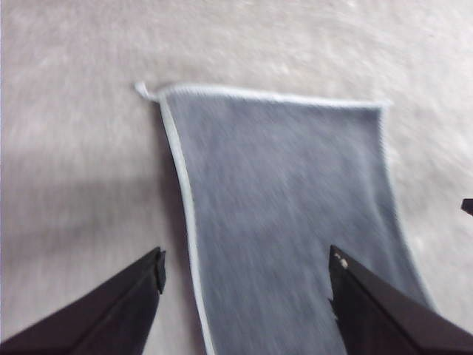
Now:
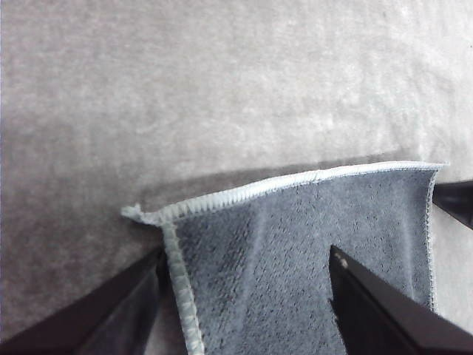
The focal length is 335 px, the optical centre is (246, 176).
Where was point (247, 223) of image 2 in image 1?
[217, 115]
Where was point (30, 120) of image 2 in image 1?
[87, 35]
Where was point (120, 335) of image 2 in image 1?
on the gripper
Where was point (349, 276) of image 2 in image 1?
on the gripper
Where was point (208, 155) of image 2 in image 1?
[189, 71]
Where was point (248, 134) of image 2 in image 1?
[218, 65]
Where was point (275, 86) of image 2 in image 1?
[237, 39]
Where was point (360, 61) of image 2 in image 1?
[309, 32]
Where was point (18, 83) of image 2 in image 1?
[81, 18]
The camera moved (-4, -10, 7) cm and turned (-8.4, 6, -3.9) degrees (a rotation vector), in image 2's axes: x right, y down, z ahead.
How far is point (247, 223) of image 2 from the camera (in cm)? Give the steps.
Match in image 1: (217, 115)
Lens distortion: small
Without the rotation = (217, 115) rotated by (8.4, -6, 3.9) degrees = (186, 58)
Shift in y = 58 − 223 = -165 px
Pixels from centre = 58 − 176 = -118 px
Depth = (focal length × move down − pixels from centre × move ahead) ÷ shift = (335 × (-10) − (-118) × 7) ÷ (-165) = (-3350 − (-826)) ÷ (-165) = -2524 ÷ (-165) = 15.3 cm
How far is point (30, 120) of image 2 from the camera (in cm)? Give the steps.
Match in image 1: (87, 35)
Lens distortion: small
Without the rotation = (87, 35) rotated by (8.4, -6, 3.9) degrees = (39, -52)
Shift in y = -52 − 120 = -172 px
Pixels from centre = -52 − 176 = -228 px
Depth = (focal length × move down − pixels from centre × move ahead) ÷ shift = (335 × (-10) − (-228) × 7) ÷ (-172) = (-3350 − (-1596)) ÷ (-172) = -1754 ÷ (-172) = 10.2 cm
